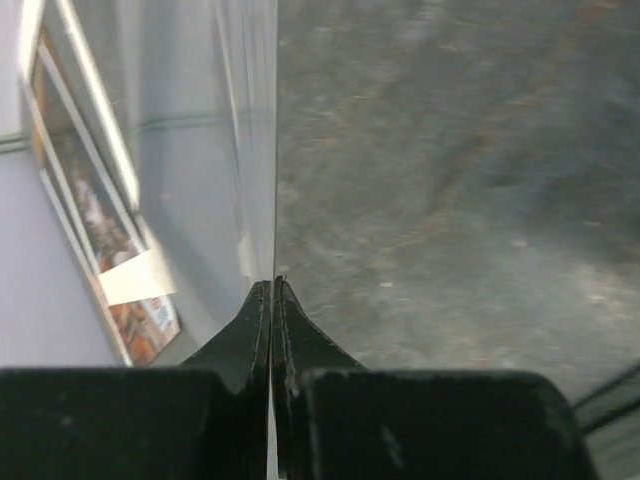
Check whether the distance from the camera to pixel column 616, row 217 exceeds 20 centimeters.
A. Yes
B. No
Answer: B. No
Estimate the distance from the camera to pixel column 344, row 87.
A. 27.8 centimeters
B. 39.8 centimeters
C. 19.4 centimeters
Answer: C. 19.4 centimeters
So how far away from us is pixel column 631, row 149 in this picture?
A. 24.3 centimeters
B. 84.8 centimeters
C. 13.0 centimeters
D. 45.4 centimeters
Answer: C. 13.0 centimeters
Quick one: pixel column 402, row 96 or pixel column 563, row 213, which is farther out from the camera?
A. pixel column 563, row 213
B. pixel column 402, row 96
Answer: B. pixel column 402, row 96
